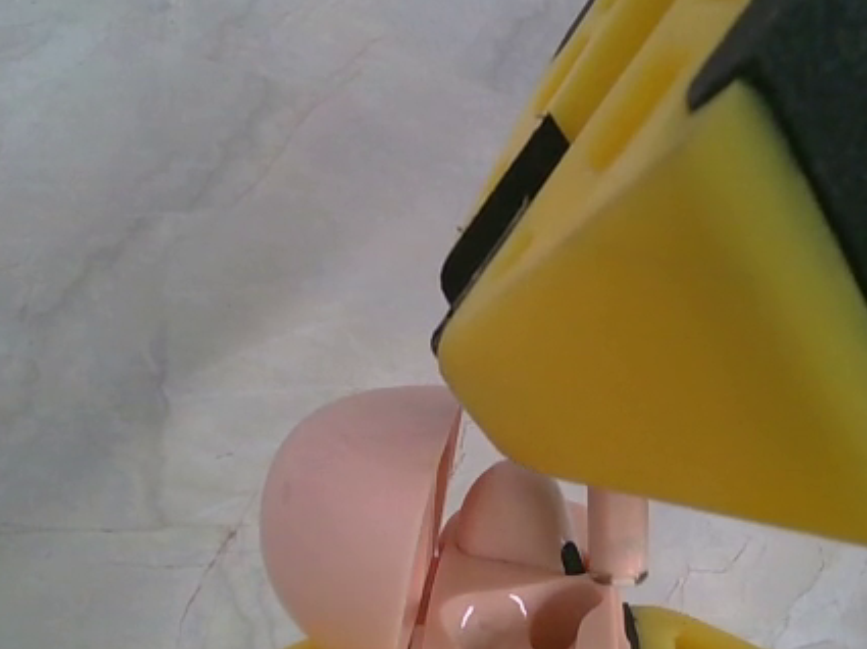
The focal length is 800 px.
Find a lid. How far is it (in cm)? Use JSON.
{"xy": [353, 492], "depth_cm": 7.0}
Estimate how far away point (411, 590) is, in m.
0.066
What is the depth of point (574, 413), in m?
0.063
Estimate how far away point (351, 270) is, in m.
0.280
